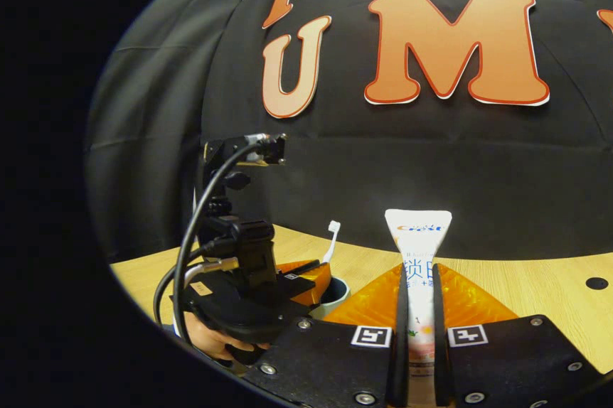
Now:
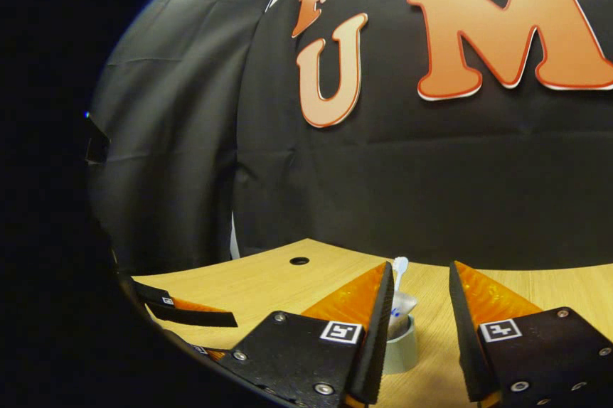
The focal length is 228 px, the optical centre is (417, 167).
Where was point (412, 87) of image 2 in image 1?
[361, 89]
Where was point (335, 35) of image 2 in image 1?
[300, 33]
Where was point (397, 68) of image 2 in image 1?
[349, 72]
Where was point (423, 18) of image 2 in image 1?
[379, 27]
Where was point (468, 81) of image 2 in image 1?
[408, 90]
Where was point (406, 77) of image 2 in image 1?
[358, 79]
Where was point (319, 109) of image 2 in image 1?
[279, 102]
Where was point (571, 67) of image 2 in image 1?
[502, 84]
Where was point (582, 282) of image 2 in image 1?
[504, 274]
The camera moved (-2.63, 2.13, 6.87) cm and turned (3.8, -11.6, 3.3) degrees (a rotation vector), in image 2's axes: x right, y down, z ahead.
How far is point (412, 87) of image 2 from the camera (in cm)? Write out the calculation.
Same point in image 1: (361, 89)
Lens distortion: too large to triangulate
Depth by eye ≈ 39.4 cm
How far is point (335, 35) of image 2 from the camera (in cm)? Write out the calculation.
Same point in image 1: (300, 33)
Lens distortion: too large to triangulate
Depth by eye ≈ 47.0 cm
